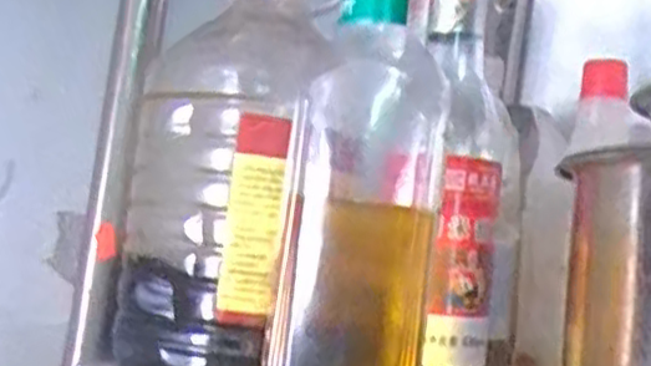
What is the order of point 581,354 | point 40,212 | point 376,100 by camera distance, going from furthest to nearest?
point 40,212
point 376,100
point 581,354

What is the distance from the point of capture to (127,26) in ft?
1.75

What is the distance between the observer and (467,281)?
1.537 feet

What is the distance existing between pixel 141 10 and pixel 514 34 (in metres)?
0.30

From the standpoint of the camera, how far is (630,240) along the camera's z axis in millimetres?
355

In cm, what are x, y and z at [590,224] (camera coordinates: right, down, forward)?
(11.3, 1.8, 37.3)

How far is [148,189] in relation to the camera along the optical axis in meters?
0.47

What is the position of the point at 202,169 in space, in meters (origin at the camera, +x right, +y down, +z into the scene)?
(-0.066, -0.007, 0.460)

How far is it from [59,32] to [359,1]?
0.643 feet

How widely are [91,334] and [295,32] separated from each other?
218 millimetres

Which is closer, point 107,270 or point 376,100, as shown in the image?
point 376,100

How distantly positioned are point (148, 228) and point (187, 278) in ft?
0.14

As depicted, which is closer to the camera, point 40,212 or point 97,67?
point 40,212

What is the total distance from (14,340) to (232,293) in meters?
0.20

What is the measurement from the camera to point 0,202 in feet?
1.75

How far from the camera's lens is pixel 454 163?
0.47m

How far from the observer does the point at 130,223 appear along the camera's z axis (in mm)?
475

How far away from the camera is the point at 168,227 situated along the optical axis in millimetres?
470

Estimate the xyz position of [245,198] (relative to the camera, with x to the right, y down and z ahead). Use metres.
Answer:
(-0.040, 0.008, 0.439)

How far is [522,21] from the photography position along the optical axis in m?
0.69

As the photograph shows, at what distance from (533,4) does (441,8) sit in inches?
9.12

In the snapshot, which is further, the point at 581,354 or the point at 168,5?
the point at 168,5

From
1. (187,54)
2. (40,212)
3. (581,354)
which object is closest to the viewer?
(581,354)
